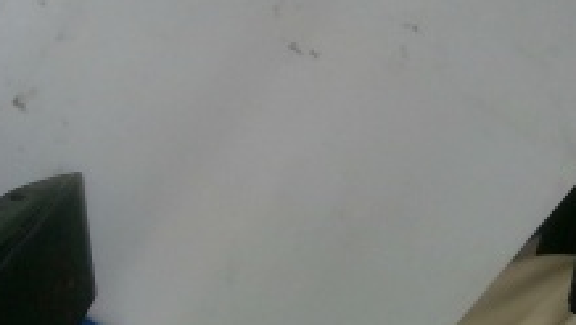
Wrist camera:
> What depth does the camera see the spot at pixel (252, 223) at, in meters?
0.304
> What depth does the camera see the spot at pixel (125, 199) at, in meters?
0.298
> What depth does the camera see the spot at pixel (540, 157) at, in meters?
0.311
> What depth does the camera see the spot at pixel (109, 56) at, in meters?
0.288
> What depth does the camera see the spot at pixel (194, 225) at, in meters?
0.302
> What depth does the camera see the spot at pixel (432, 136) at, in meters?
0.306
